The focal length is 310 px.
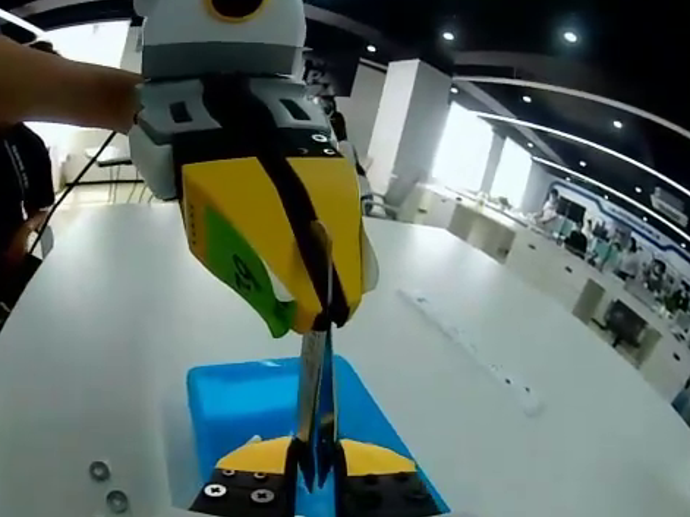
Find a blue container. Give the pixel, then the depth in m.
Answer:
(220, 399), 0.189 m

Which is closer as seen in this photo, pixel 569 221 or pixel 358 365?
pixel 358 365

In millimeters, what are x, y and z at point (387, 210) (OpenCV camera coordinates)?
(317, -364, 2282)

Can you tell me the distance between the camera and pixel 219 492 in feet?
0.201

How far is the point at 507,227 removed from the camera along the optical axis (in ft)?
8.693

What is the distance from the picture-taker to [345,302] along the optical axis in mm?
68

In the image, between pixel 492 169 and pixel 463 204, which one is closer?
pixel 463 204

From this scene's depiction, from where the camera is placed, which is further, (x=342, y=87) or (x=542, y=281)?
(x=542, y=281)

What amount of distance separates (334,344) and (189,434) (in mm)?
188

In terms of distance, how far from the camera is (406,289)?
0.535 meters

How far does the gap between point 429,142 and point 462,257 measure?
12.088 ft

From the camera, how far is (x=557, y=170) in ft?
16.703

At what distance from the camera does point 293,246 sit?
0.070 m

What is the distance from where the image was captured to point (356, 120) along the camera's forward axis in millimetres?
4111

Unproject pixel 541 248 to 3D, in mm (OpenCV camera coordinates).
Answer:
(1654, -142, 2237)

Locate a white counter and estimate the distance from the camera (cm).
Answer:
(507,443), 24.5 cm

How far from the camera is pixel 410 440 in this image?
0.230 meters

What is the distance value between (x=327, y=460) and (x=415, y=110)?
14.230 ft

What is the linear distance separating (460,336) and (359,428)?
0.281 meters
